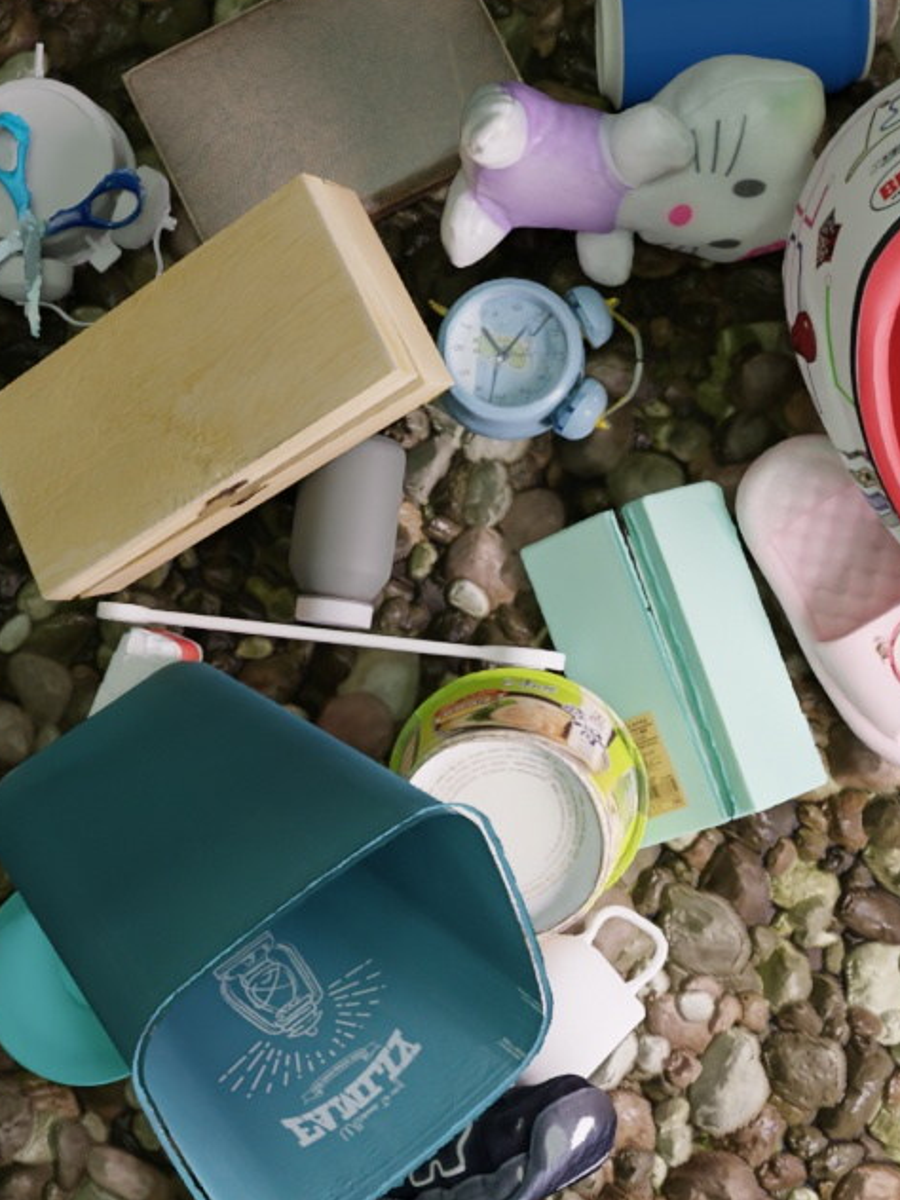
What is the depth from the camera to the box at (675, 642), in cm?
98.9
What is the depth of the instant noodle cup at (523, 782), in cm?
94.4
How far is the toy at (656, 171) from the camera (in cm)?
95.4
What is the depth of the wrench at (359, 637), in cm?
100.5
